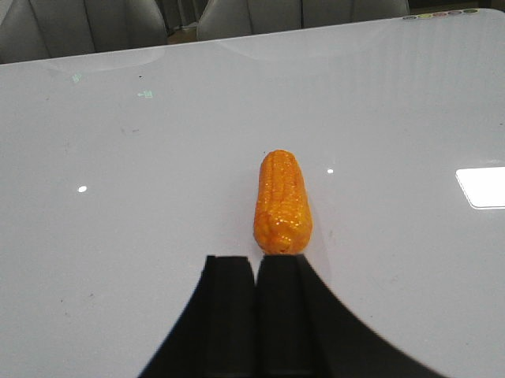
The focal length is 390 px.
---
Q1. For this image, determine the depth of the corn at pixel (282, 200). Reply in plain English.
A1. 304 mm, roughly.

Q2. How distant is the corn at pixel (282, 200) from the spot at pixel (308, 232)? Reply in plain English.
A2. Best guess: 32 mm.

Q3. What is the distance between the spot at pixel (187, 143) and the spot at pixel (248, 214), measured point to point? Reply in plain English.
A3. It comes to 165 mm.

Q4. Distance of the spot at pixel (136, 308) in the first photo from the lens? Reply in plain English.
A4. Roughly 295 mm from the viewpoint.

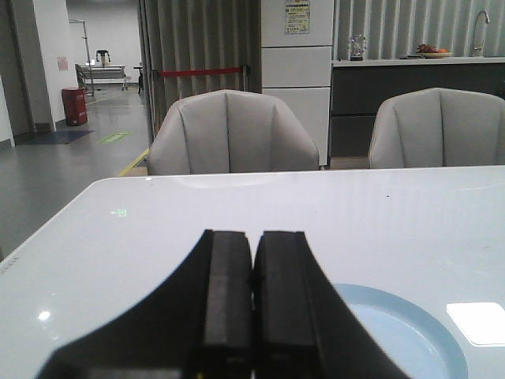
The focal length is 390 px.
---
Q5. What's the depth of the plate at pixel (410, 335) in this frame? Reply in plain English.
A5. Maybe 384 mm.

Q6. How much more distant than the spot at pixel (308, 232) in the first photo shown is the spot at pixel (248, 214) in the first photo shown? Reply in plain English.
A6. It's 69 mm farther away.

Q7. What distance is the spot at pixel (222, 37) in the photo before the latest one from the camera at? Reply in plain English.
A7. I'd say 907 mm.

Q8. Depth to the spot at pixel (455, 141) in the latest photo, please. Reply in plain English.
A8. 1073 mm from the camera.

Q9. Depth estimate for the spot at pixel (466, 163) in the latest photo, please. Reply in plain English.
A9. The depth is 1063 mm.

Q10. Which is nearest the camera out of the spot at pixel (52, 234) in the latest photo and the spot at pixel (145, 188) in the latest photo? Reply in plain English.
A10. The spot at pixel (52, 234) in the latest photo is nearer the lens.

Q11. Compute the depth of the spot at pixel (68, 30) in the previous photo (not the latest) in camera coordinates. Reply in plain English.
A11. 1103 mm from the camera.

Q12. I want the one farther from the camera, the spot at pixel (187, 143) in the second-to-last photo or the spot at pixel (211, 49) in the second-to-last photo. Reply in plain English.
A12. The spot at pixel (211, 49) in the second-to-last photo is the more distant one.

